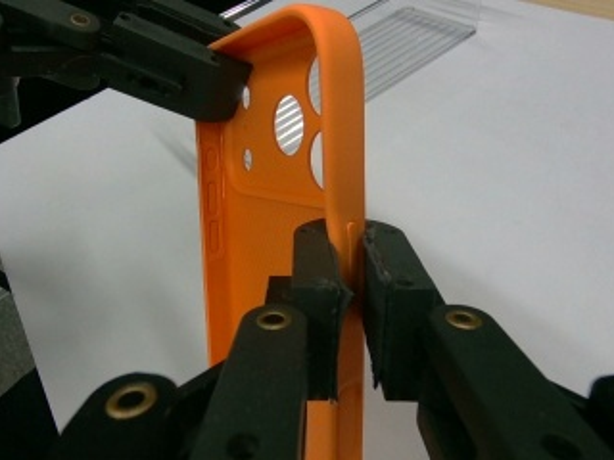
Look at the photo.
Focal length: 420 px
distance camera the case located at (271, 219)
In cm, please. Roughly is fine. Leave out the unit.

12

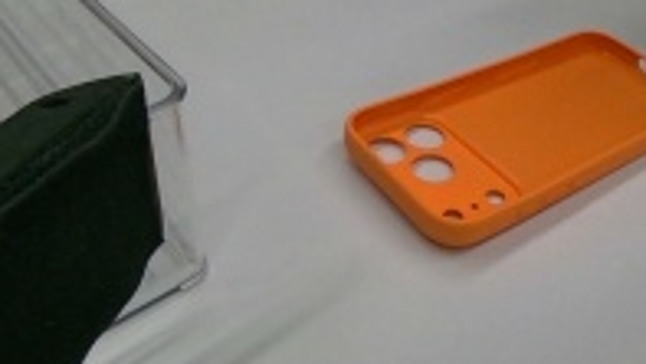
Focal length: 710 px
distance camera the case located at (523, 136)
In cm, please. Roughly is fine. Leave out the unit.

29

